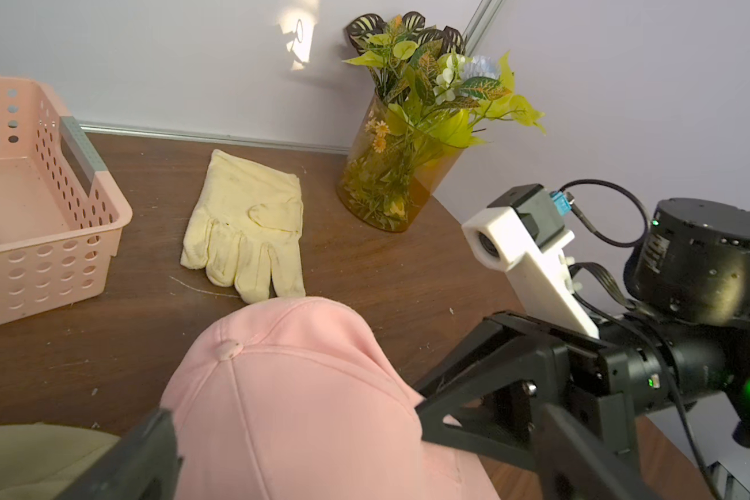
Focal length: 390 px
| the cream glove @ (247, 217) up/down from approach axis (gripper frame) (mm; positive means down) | 148 |
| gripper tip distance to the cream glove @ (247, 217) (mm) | 403 |
